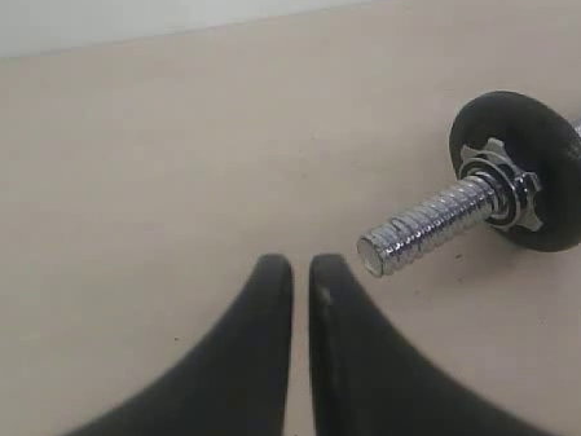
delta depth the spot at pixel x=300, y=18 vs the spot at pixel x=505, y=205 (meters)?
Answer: Approximately 0.321 meters.
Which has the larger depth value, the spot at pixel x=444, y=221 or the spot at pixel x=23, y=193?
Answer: The spot at pixel x=23, y=193.
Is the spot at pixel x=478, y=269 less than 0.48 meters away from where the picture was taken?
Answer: Yes.
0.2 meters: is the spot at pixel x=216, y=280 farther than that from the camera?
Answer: Yes.
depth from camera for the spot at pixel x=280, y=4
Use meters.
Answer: Approximately 0.630 meters.
